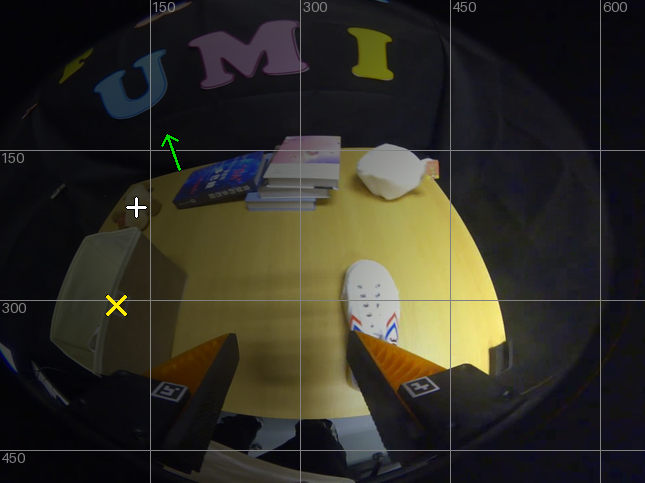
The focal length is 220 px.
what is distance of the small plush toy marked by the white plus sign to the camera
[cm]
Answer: In camera coordinates, the small plush toy marked by the white plus sign has a depth of 48.9 cm.
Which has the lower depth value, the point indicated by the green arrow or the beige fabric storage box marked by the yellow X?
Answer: Weighing the point indicated by the green arrow against the beige fabric storage box marked by the yellow X for camera distance, the nearer is the beige fabric storage box marked by the yellow X.
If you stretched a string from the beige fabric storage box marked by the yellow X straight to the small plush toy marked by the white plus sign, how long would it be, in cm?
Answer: The 3D distance between the beige fabric storage box marked by the yellow X and the small plush toy marked by the white plus sign comes to 48.0 cm.
